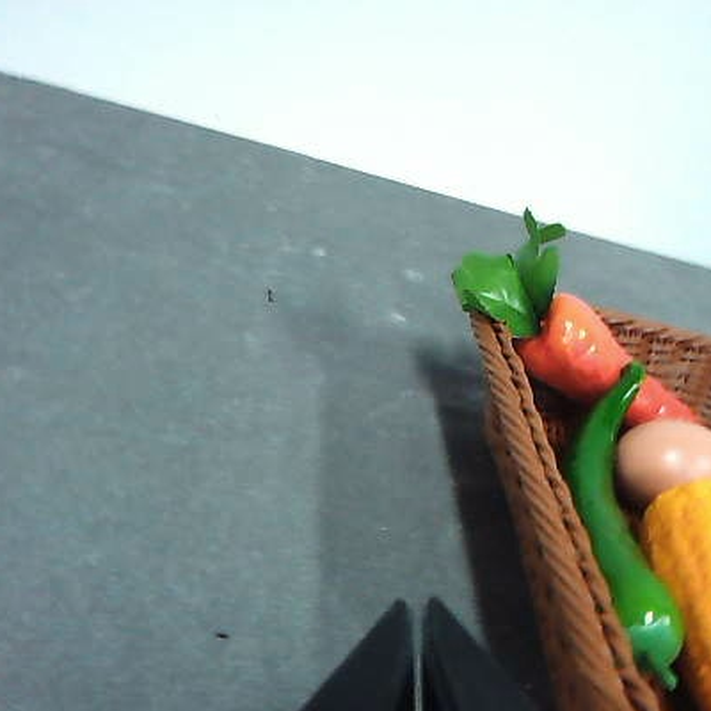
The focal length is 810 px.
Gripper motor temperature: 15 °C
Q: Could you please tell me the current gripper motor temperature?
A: The gripper motor temperature is 15 °C.
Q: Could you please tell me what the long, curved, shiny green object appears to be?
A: It appears to be a green chili pepper, possibly a toy one.
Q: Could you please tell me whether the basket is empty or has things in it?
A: The basket has things in it.
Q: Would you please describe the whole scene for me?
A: A brown woven basket sits on a grey surface at the right of the view, holding what look like a carrot with green leaves, a green pepper, an egg and a yellow corn cob. The dark tips of a gripper show at the bottom edge, and the area beyond the grey surface is white.
Q: If we only count the gripper's forward direction, how far is the brown wicker basket at (548,534) from the fingertips? I need it in cm.
A: 13
